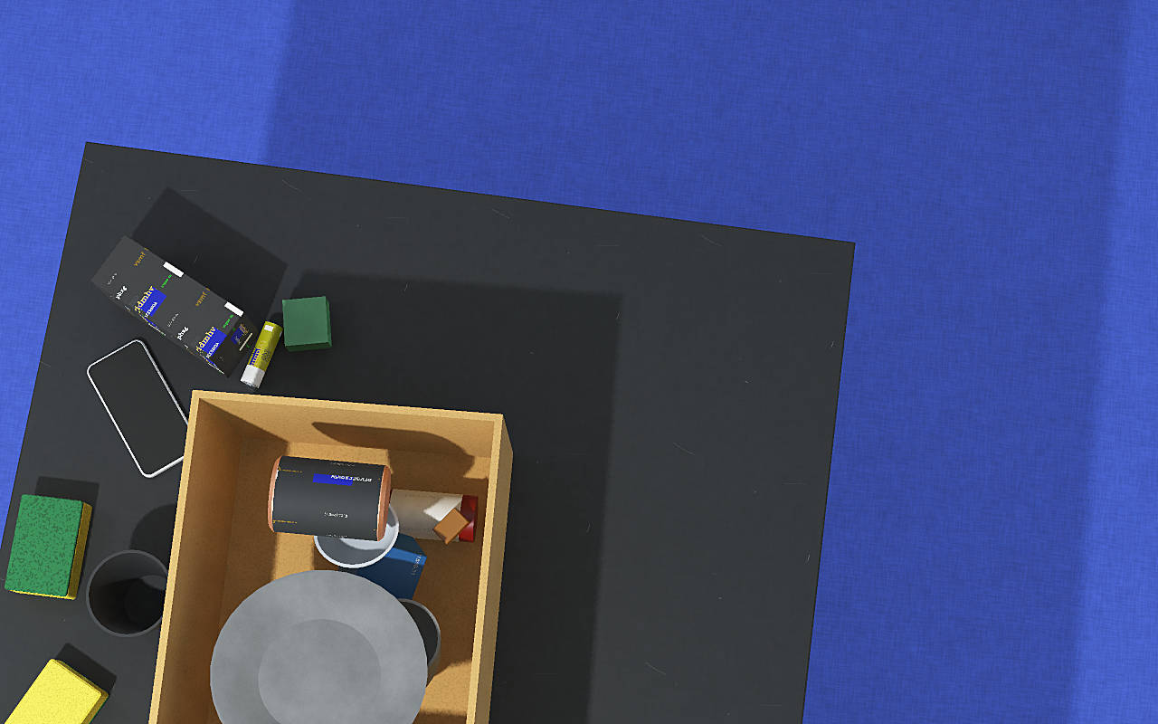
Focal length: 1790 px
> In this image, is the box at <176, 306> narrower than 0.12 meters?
yes
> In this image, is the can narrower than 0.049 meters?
no
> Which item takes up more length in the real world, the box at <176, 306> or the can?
box
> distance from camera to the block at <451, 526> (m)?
1.85
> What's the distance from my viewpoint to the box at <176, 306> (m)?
1.87
